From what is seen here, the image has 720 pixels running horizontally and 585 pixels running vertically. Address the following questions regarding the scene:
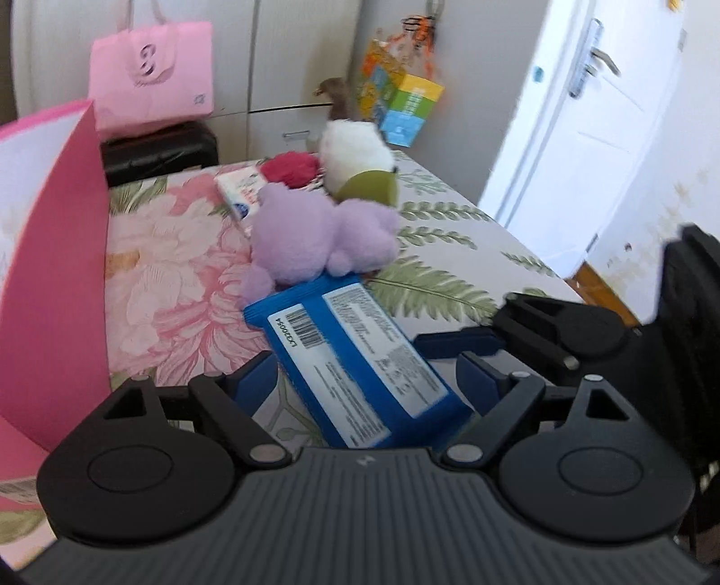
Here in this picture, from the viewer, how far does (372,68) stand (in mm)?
766

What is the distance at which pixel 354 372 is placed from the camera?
174mm

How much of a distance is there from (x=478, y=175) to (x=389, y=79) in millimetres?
311

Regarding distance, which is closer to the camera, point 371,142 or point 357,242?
point 357,242

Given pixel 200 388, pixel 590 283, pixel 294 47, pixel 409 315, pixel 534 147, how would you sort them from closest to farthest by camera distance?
pixel 200 388 < pixel 409 315 < pixel 534 147 < pixel 294 47 < pixel 590 283

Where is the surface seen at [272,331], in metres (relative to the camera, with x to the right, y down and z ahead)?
(-0.051, 0.030, 0.181)

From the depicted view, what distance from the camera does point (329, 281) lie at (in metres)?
0.216

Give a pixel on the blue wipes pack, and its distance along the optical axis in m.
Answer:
[356, 360], 0.180 m

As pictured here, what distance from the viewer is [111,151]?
583mm

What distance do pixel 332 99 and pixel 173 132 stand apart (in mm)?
605

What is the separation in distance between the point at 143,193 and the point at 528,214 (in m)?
0.902

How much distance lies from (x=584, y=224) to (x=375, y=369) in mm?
1293

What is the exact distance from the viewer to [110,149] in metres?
0.589

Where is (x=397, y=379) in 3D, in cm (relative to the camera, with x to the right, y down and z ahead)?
(1.9, 5.6, 17.9)

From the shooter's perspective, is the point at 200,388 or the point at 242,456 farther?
the point at 200,388

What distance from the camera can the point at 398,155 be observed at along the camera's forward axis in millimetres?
459

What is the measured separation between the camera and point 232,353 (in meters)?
0.186

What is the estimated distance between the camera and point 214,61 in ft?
2.346
